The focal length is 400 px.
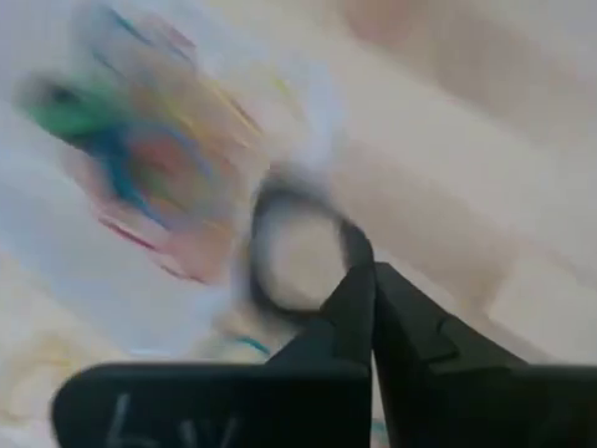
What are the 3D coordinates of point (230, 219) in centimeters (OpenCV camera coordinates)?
(-3.9, -0.3, 24.0)

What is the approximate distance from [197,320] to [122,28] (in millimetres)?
183

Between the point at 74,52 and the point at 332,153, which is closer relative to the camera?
the point at 332,153

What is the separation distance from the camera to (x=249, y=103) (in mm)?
237

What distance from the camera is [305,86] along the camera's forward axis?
0.756 ft

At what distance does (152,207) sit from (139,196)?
0.034ft

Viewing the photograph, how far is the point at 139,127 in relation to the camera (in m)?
0.250

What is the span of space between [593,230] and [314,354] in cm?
20.9

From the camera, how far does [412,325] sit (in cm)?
7.1

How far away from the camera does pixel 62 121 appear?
0.857 ft

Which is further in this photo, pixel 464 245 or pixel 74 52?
pixel 74 52

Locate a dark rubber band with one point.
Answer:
[294,250]

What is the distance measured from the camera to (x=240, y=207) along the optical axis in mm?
239

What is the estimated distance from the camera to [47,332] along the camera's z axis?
268 millimetres

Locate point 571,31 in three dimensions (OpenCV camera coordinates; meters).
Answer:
(0.145, -0.102, 0.201)

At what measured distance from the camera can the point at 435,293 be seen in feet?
0.717

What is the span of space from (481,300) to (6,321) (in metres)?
0.296

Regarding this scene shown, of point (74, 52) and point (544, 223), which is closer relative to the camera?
point (544, 223)
